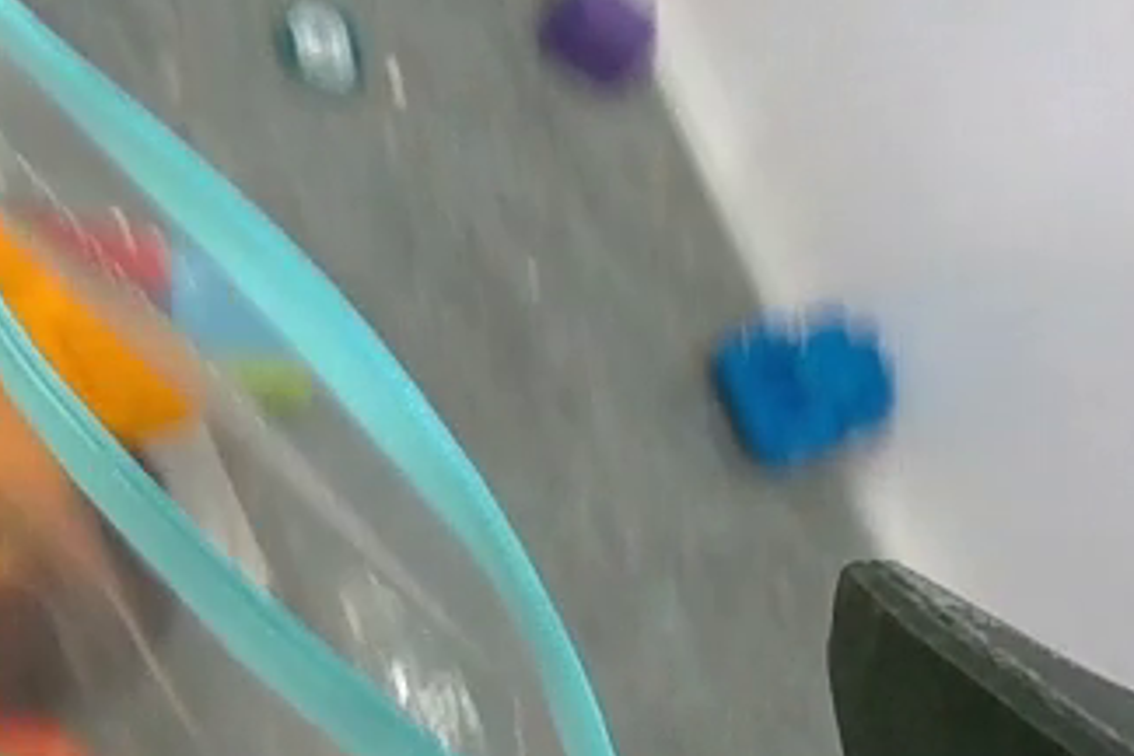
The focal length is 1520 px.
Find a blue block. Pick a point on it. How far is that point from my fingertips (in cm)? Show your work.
Where the fingertips would meet: at (399, 592), depth ≈ 15.0 cm
Blue block: at (799, 365), depth ≈ 63.5 cm
Forward = object depth - fingertip depth = 63.5 - 15.0 = 48.5 cm
Right of the fingertips ≈ 16.3 cm
Down from the fingertips ≈ -4.0 cm
Straight-line distance = √(forward² + right² + down²) = √(48.5² + 16.3² + (-4.0)²) = 51.3 cm
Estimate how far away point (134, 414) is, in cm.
29.8
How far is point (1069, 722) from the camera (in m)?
0.102
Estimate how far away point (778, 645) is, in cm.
60.9
